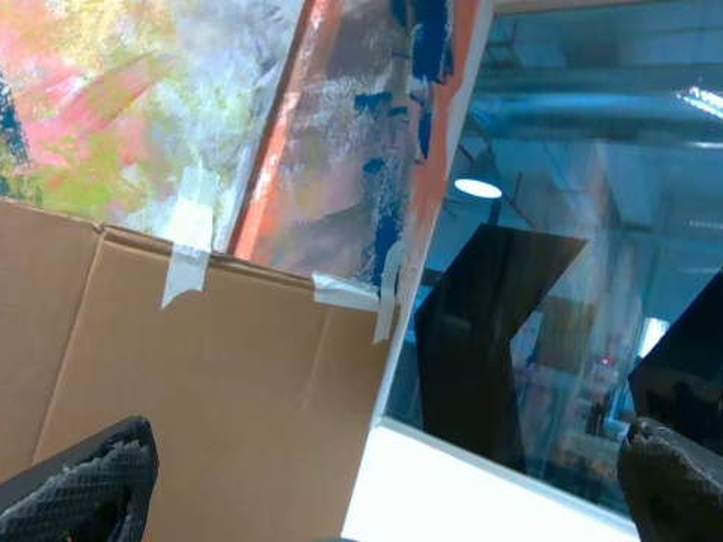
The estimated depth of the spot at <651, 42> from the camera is 80.5 cm.
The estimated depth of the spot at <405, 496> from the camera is 91.2 cm.
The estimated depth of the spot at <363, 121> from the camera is 76.2 cm.
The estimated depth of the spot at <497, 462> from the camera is 85.1 cm.
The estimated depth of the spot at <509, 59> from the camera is 93.7 cm.
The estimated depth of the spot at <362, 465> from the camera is 95.2 cm.
